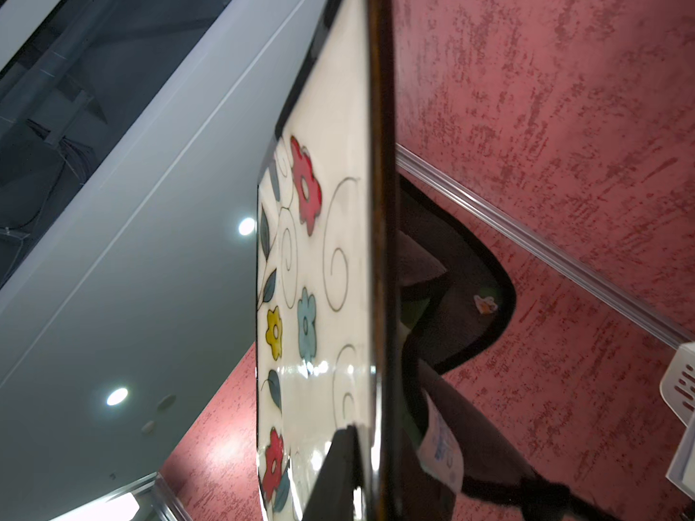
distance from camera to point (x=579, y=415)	662 mm
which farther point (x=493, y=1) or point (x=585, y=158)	Point (x=585, y=158)
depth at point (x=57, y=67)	1369 mm
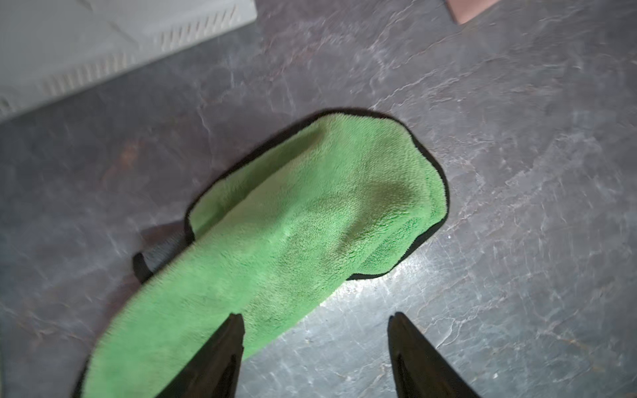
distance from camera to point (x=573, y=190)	213 mm
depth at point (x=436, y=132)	195 mm
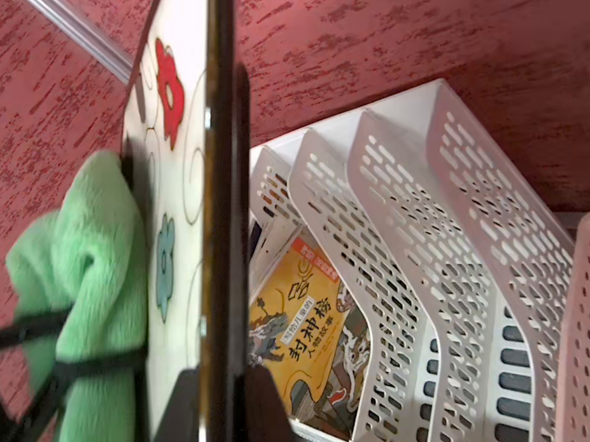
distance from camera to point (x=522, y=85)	444 mm
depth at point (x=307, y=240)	495 mm
